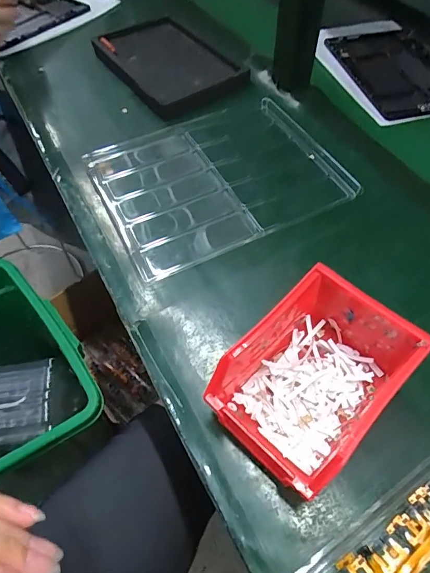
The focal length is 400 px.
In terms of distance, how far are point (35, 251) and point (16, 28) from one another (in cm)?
86.0

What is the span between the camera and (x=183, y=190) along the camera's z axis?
48.9cm

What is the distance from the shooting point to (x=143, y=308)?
1.298ft

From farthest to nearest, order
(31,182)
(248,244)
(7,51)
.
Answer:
(31,182) → (7,51) → (248,244)

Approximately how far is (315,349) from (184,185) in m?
0.261

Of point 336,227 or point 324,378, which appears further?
point 336,227

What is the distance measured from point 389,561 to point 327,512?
0.155 feet

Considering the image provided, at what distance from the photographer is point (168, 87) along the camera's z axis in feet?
2.114

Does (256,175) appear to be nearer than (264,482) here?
No

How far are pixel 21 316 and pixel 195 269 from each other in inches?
16.63

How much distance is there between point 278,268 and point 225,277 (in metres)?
0.057

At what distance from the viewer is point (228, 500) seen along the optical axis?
30.0 centimetres

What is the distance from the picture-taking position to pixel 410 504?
28.9 cm

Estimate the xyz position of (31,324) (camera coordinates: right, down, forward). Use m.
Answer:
(-0.326, 0.067, 0.716)

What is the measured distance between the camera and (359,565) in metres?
0.269

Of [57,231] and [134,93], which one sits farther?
[57,231]

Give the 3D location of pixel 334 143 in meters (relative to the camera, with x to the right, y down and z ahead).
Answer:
(0.162, -0.194, 0.545)

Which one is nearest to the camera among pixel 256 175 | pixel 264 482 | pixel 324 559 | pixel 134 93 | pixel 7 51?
pixel 324 559

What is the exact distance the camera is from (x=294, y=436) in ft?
1.040

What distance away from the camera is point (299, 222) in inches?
18.02

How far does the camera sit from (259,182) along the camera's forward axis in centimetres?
50.0

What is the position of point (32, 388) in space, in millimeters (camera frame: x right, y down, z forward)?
(-248, 138, 547)

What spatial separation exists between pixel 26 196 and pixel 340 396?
0.827 m
